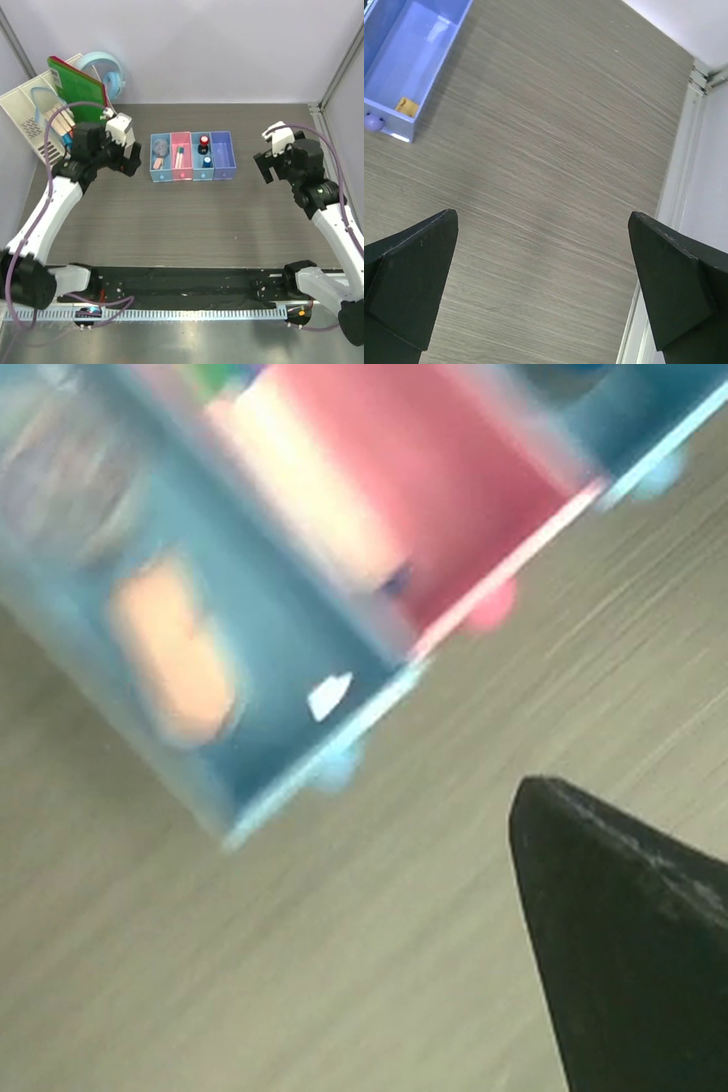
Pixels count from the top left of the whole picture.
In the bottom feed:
**Depth-wise, the point at (711,500) or the pink eraser at pixel (176,647): which comes first?
A. the point at (711,500) B. the pink eraser at pixel (176,647)**
B.

**Tell me the distance from the viewpoint to the point at (74,905).
A. 0.36 metres B. 0.78 metres C. 1.70 metres**
A.

**Distance of the point at (457,714) from the lens?
A. 0.19 metres B. 0.38 metres**
B.

**What depth does the camera see the point at (468,663) at?
A. 0.38 metres B. 0.22 metres C. 0.66 metres**
A.

**Guess how far the point at (580,454) is from the lens.
A. 0.18 metres B. 0.39 metres C. 0.57 metres D. 0.26 metres**
B.

**depth from camera for the point at (353,443)
A. 0.08 metres B. 0.37 metres C. 0.17 metres**
B.

